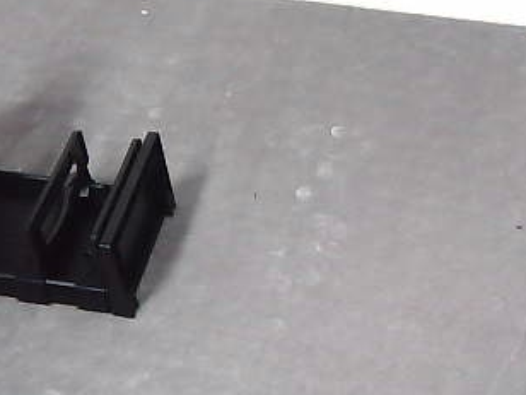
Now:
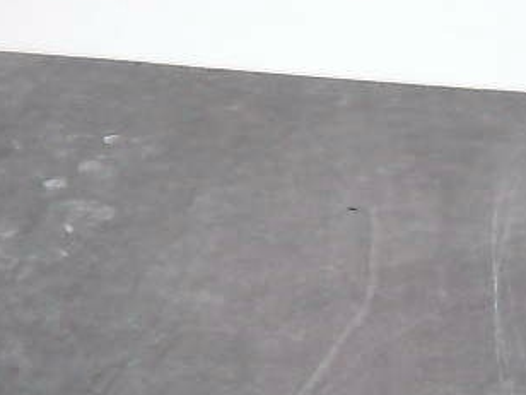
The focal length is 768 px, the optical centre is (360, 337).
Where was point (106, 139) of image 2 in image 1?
[334, 132]
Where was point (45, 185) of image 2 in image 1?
[297, 195]
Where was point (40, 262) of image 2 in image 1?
[304, 285]
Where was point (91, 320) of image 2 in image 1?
[342, 345]
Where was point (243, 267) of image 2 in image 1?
[437, 295]
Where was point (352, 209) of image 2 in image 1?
[519, 227]
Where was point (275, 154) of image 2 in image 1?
[463, 153]
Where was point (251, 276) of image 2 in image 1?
[443, 305]
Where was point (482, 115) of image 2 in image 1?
out of view
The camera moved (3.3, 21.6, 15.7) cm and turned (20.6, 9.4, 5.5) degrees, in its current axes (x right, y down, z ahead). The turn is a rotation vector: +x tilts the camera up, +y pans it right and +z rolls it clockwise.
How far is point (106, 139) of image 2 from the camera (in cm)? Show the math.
In image 1: (334, 132)
Lens distortion: small
With the camera's turn undone = (334, 132) rotated by (-20.6, -9.4, -5.5) degrees = (201, 422)
Parallax in y = 422 − 139 = 283 px
Pixels from centre = 422 − 337 = 85 px
Depth = (focal length × move down − pixels from centre × move ahead) ÷ parallax = (768 × 21.6 − 85 × 15.7) ÷ 283 = (16588.8 − 1334.5) ÷ 283 = 15254.3 ÷ 283 = 53.9 cm
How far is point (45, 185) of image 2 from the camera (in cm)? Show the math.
In image 1: (297, 195)
Lens distortion: small
With the camera's turn undone = (297, 195) rotated by (-20.6, -9.4, -5.5) degrees = (166, 488)
Parallax in y = 488 − 185 = 303 px
Pixels from centre = 488 − 337 = 151 px
Depth = (focal length × move down − pixels from centre × move ahead) ÷ parallax = (768 × 21.6 − 151 × 15.7) ÷ 303 = (16588.8 − 2370.7) ÷ 303 = 14218.1 ÷ 303 = 46.9 cm
